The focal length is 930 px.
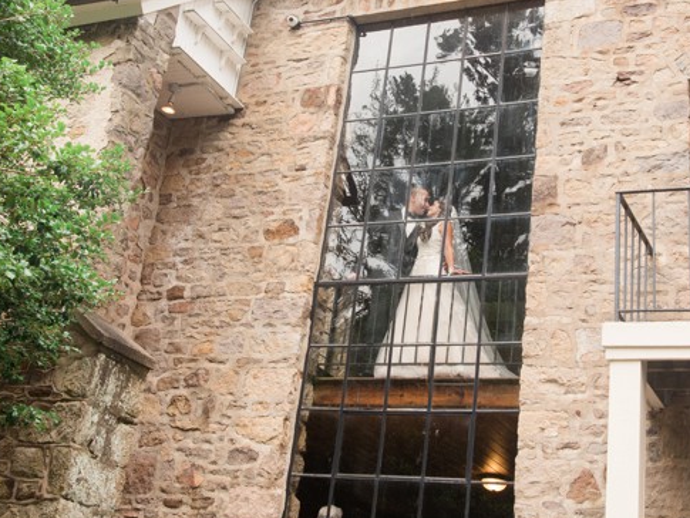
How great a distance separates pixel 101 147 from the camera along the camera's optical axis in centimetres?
734

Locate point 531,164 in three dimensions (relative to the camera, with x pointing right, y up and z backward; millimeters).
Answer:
(1465, 744, -7162)

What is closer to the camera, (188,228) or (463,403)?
(463,403)

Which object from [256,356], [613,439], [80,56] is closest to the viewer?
[613,439]

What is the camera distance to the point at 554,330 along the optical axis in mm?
6491

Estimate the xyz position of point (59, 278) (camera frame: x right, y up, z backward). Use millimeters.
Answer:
(-1615, -99, -5394)

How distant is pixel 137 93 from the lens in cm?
762

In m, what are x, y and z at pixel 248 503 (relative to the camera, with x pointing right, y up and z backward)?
(-0.71, -1.80, -7.13)

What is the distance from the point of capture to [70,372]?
6154mm

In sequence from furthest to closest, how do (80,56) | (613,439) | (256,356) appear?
1. (256,356)
2. (80,56)
3. (613,439)

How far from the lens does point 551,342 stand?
648cm

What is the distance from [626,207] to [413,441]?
277cm

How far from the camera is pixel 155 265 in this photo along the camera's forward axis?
8286mm

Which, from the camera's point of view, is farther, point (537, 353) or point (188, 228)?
point (188, 228)

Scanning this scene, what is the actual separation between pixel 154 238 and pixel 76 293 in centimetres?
292

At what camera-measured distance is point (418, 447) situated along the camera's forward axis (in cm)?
755

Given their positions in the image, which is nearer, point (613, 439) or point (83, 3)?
point (613, 439)

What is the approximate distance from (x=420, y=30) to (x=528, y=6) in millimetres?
1009

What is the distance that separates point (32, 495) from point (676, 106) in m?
5.08

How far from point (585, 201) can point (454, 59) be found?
6.28 ft

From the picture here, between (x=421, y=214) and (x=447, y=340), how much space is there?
3.64 ft

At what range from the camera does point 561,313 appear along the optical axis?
650 centimetres

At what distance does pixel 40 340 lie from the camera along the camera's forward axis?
18.1ft
